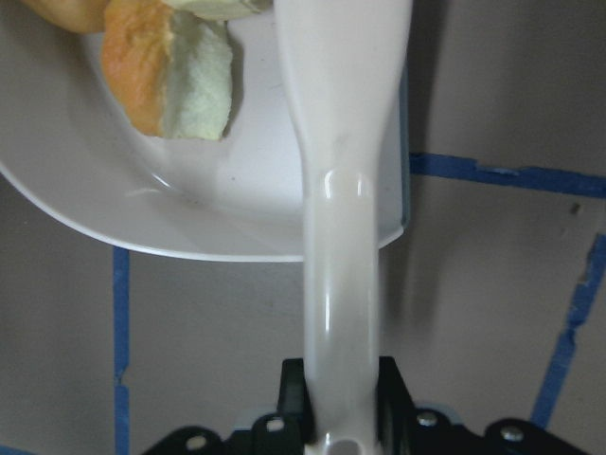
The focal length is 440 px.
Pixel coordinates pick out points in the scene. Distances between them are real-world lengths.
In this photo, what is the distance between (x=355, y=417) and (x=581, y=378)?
17.5 cm

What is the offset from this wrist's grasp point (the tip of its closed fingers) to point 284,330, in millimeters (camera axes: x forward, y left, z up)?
(96, 24, -2)

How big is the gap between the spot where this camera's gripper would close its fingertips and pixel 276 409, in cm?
3.9

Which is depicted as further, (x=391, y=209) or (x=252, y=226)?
(x=252, y=226)

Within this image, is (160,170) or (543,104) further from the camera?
(160,170)

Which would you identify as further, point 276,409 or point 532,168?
point 532,168

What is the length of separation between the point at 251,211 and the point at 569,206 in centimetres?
15.9

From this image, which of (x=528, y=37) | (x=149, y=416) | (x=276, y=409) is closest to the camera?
(x=276, y=409)

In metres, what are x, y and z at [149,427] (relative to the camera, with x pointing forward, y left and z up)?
(0.293, 0.104, -0.133)

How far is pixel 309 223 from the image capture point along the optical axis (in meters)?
0.139

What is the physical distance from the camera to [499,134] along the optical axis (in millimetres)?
208

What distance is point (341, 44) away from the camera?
12.9 cm

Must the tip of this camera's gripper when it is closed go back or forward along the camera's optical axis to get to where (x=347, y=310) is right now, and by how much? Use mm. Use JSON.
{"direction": "back", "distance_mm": 26}

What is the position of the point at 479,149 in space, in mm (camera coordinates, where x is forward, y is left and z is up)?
(211, -84, 38)

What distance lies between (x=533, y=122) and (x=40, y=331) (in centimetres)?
30.8

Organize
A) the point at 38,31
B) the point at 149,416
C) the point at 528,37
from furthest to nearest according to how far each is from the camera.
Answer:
the point at 149,416 → the point at 38,31 → the point at 528,37

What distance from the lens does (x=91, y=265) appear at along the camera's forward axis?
260 millimetres

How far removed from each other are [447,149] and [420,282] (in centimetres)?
7.1

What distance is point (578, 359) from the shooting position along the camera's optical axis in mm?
238

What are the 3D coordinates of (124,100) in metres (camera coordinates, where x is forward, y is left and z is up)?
(0.205, 0.084, 0.059)

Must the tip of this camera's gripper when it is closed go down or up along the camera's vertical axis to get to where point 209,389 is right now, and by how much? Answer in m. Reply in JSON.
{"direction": "down", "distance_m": 0.044}

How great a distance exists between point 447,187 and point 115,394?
0.244 metres

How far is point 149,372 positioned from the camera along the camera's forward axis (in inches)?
10.98

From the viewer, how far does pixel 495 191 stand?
0.710ft

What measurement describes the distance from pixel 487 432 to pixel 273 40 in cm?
18.1

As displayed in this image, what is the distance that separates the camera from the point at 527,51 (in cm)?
19.6

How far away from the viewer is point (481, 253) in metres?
0.227
